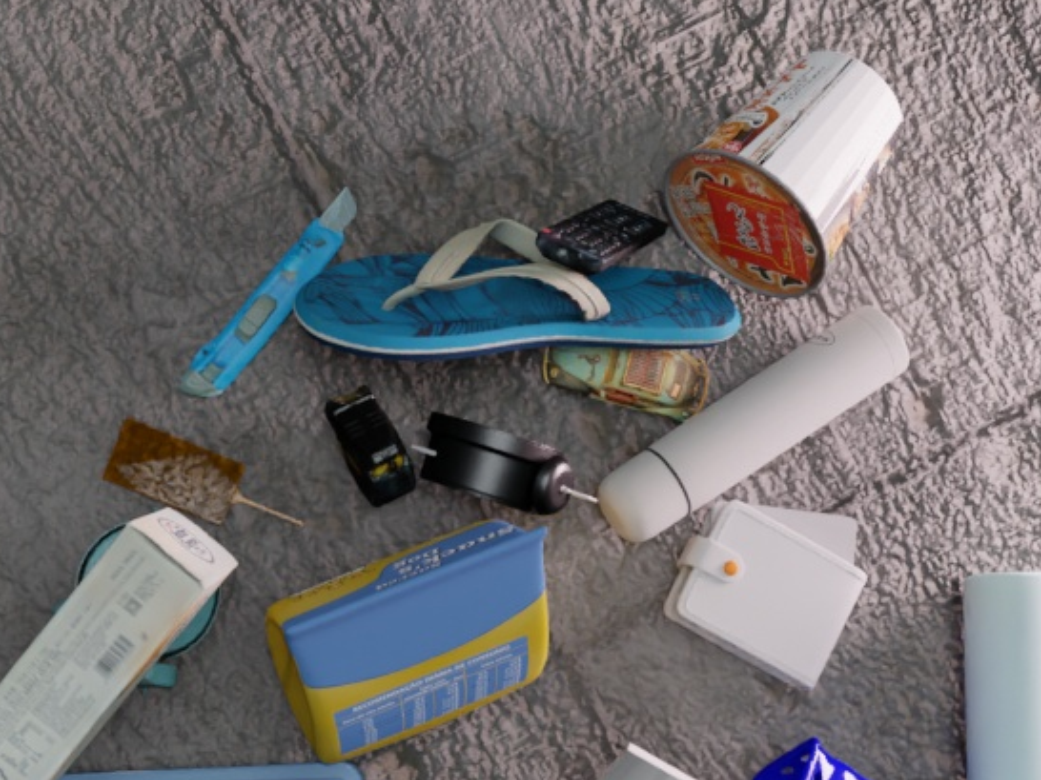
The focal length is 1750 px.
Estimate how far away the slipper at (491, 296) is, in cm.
110.9
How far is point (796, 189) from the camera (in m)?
1.08
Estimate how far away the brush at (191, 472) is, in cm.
112.3
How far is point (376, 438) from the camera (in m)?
1.09
